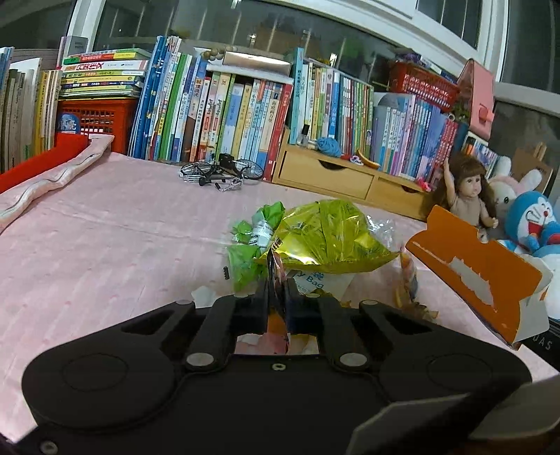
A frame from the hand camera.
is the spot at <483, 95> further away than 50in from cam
no
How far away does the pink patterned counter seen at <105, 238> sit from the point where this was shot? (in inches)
10.8in
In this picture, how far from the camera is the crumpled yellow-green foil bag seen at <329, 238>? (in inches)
10.5in
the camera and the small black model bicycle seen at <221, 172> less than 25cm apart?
no
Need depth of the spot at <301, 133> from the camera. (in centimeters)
63.3cm
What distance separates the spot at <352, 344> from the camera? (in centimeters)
6.6cm
